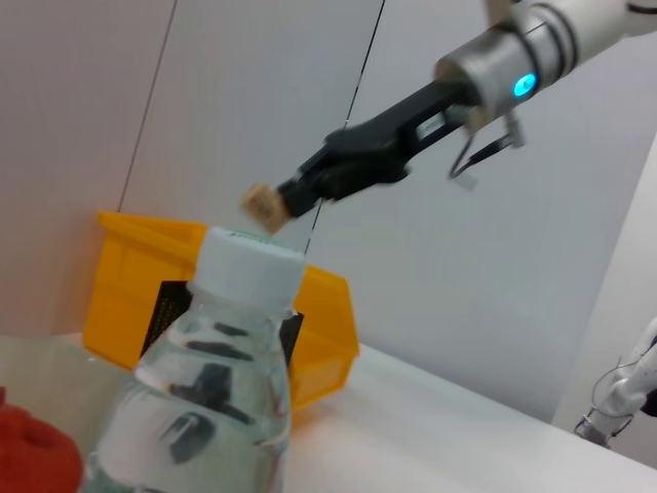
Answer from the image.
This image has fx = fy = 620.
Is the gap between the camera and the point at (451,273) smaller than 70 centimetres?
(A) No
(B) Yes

(A)

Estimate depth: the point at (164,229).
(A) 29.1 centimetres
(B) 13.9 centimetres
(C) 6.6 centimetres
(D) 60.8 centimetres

(D)

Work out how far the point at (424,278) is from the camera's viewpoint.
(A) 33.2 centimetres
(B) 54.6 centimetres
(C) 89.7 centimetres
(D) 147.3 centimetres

(C)

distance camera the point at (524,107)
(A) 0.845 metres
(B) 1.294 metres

(A)

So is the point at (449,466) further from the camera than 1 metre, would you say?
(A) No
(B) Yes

(A)

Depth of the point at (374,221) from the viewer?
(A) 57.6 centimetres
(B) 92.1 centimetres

(B)

